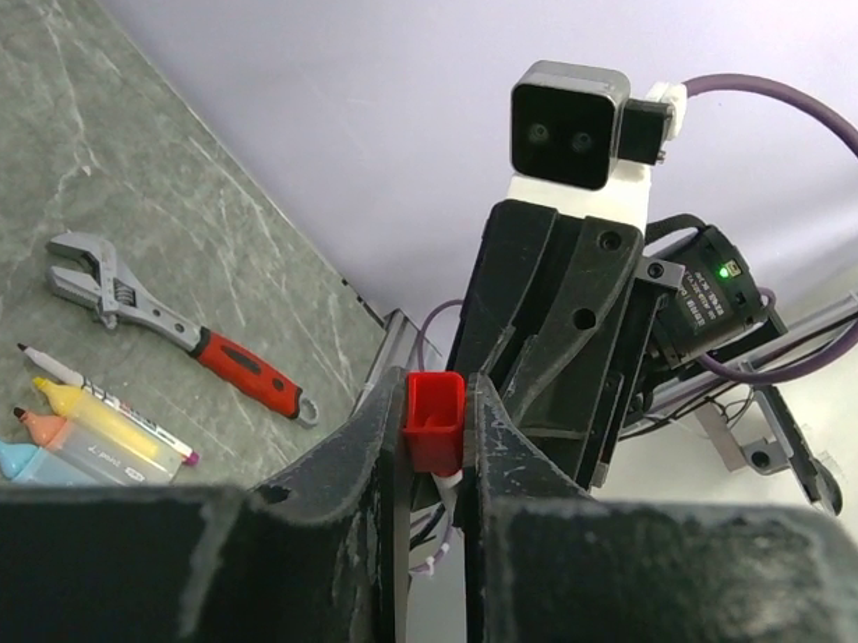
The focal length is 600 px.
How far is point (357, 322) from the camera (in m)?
0.719
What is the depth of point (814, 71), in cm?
64.6
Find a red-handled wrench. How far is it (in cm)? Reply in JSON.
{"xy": [106, 288], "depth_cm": 42.7}
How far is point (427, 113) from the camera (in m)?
0.692
